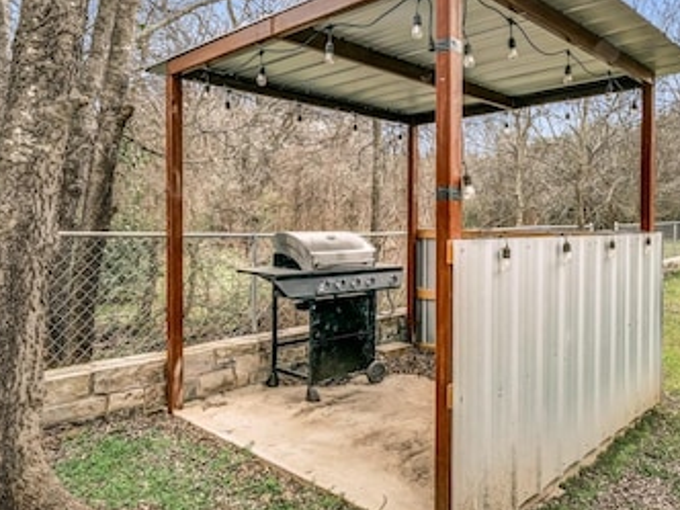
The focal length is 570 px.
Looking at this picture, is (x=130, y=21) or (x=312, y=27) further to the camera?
(x=130, y=21)

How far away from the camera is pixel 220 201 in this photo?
6385 mm

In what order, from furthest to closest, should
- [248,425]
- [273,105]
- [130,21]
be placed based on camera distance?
1. [273,105]
2. [130,21]
3. [248,425]

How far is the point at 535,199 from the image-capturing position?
35.2 feet

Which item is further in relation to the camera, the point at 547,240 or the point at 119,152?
the point at 119,152

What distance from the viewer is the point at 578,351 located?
9.62 feet

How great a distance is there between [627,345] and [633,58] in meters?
1.88

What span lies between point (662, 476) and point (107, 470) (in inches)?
115

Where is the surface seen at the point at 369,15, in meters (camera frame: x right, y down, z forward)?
(0.18, -1.33, 3.15)

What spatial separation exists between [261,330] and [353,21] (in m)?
2.82

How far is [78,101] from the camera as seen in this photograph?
2551mm

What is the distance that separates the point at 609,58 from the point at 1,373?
347cm

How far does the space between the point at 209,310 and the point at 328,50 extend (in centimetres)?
270

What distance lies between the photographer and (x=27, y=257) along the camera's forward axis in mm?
2496

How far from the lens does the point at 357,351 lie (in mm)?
4694

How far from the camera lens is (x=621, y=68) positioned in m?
3.43

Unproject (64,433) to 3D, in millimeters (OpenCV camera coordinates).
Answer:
(-1607, 1061, 3807)

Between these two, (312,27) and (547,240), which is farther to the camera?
(312,27)

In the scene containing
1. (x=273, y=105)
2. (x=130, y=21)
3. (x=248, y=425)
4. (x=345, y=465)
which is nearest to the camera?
(x=345, y=465)

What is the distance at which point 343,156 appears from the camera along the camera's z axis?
7.40m

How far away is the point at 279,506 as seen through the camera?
282 cm

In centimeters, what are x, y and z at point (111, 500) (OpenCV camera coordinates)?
(-103, 114, 294)

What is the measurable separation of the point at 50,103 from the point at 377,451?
2.38 meters
